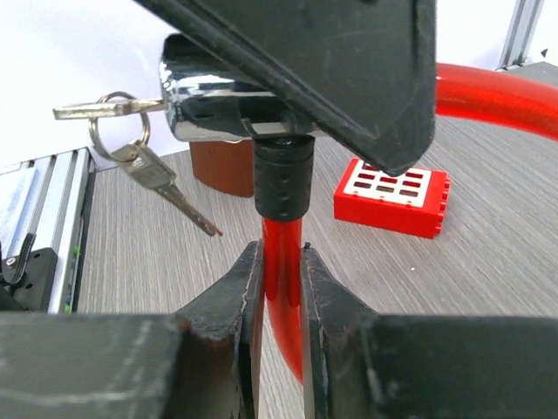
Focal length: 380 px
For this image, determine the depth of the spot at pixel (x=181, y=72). 8 cm
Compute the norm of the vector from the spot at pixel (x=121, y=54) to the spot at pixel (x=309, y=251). 47 cm
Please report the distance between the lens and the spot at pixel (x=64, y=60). 48 cm
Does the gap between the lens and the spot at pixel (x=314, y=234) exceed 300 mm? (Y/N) Y
